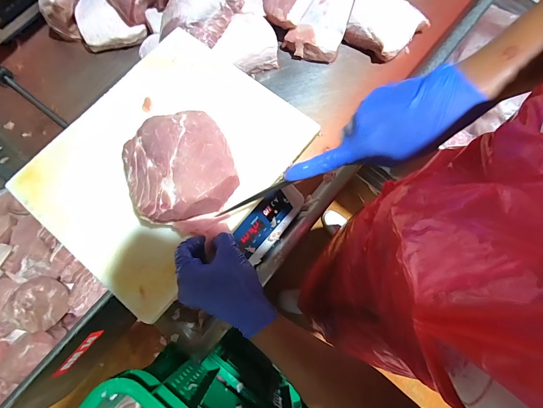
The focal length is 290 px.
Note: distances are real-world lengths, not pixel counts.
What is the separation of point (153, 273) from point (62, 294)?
657mm

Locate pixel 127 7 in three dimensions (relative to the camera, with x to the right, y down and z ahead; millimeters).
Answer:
(-305, -415, 631)

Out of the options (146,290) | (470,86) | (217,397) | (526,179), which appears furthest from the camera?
(217,397)

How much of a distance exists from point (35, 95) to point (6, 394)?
807 mm

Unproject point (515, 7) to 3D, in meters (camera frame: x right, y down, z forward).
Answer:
(0.800, -0.641, 0.947)

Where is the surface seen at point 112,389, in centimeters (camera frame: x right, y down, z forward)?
(-19.8, 23.1, 36.8)

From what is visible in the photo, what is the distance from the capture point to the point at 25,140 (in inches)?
25.34

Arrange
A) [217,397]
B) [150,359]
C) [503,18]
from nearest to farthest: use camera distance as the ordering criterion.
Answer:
[217,397], [503,18], [150,359]

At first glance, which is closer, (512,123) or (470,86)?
(512,123)

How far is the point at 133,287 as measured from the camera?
15.47 inches

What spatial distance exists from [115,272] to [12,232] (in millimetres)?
782

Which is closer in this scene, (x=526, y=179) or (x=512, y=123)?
(x=526, y=179)

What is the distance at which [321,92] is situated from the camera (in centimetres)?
67.4

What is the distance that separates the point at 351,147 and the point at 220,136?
0.189 m

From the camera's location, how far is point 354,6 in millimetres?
662

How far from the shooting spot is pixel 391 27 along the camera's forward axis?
0.657 m

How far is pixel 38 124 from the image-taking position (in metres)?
0.656

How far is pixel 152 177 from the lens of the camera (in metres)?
0.373

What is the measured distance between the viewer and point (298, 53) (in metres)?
0.674

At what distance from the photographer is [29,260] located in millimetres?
843

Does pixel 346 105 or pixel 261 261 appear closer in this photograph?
pixel 261 261

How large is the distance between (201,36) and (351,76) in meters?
0.344

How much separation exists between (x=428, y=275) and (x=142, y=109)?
45.8 centimetres
